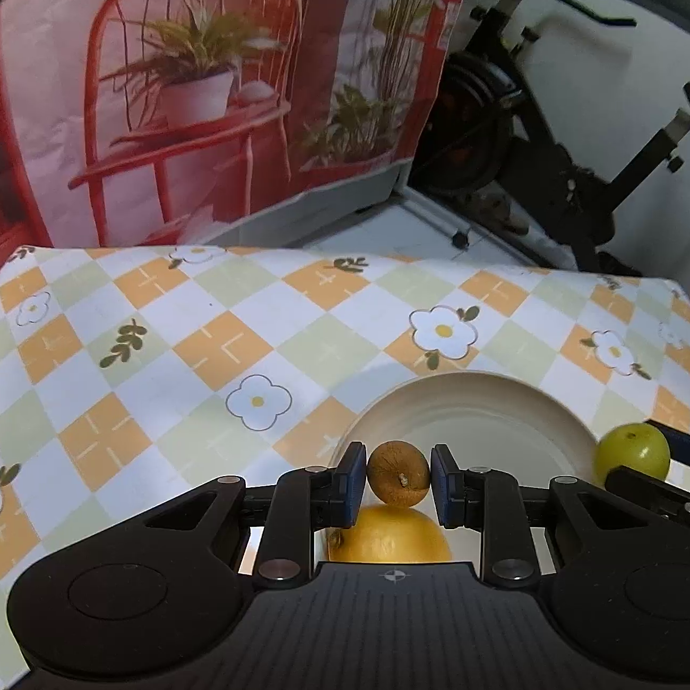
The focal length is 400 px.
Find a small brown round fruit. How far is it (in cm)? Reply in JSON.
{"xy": [399, 473], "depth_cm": 14.6}
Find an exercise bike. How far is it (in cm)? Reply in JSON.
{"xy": [470, 147], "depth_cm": 108.4}
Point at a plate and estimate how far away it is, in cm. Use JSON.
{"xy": [499, 422], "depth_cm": 26.5}
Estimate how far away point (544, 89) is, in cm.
104.8
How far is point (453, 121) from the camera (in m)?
1.052
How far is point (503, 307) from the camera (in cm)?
35.4
